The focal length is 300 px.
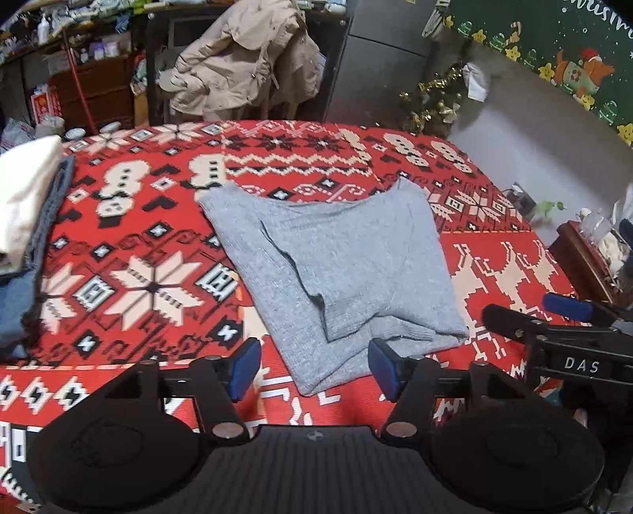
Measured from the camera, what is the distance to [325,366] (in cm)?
22.6

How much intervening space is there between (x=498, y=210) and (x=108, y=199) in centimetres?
63.7

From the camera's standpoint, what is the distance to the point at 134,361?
19.8 cm

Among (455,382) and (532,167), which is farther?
(532,167)

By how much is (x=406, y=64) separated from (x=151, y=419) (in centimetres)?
181.4

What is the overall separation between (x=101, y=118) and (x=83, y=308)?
5.411 feet

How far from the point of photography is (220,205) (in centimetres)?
29.4

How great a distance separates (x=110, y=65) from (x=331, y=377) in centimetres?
176.3

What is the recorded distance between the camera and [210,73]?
756mm

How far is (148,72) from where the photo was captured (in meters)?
1.01

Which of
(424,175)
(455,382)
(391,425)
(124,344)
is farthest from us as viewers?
(424,175)

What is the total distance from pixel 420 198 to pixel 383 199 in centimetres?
6.6

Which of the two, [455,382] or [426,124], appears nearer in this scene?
[455,382]

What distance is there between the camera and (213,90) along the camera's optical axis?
2.491 feet

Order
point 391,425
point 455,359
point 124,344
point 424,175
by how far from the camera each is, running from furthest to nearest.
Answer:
point 424,175 > point 455,359 > point 124,344 > point 391,425

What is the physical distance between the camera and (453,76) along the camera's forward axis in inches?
43.03

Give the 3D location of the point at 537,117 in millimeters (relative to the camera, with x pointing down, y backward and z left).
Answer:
(-671, -836, -939)

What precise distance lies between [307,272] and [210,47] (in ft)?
3.27

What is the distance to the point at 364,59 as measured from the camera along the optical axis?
122.9 centimetres

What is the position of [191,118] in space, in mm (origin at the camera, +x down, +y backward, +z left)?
(-526, -817, 416)

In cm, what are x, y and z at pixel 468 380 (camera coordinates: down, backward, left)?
(3.4, -8.2, -5.0)

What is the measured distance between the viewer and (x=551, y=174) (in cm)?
86.0
